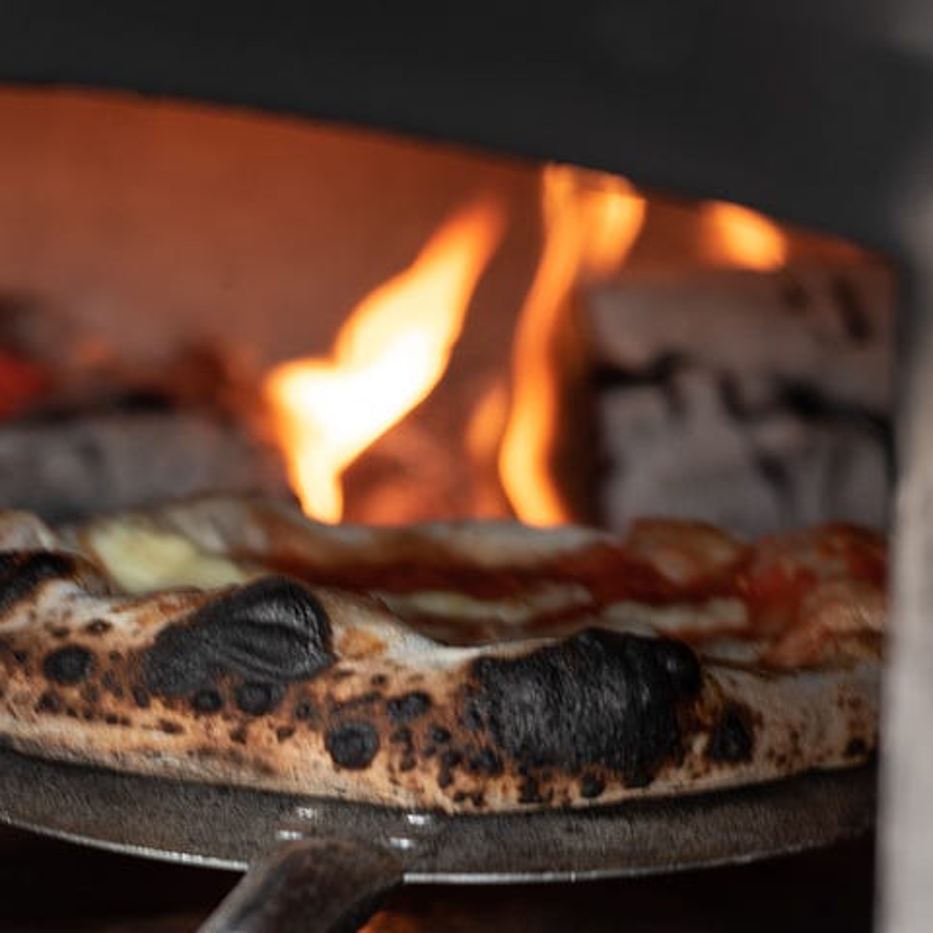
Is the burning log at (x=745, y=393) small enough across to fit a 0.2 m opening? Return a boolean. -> true
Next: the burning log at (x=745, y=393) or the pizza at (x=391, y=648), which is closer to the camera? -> The pizza sits closer.
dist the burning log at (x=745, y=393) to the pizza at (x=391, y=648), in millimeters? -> Roughly 370 mm.
